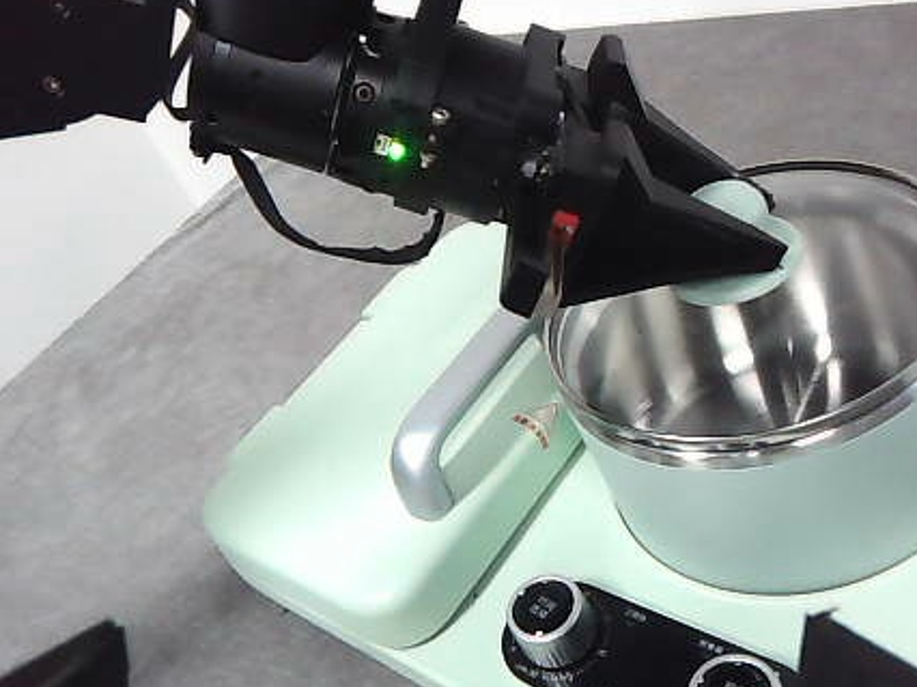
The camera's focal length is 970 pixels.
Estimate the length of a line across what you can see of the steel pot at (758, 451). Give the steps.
True span ≈ 16.4 cm
Edge pixels: (774, 165), (899, 562)
Apparent span = √((899 - 774)² + (562 - 165)²) = 416 px
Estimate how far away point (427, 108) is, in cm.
30.2
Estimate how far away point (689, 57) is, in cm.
81.2
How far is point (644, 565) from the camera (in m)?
0.415
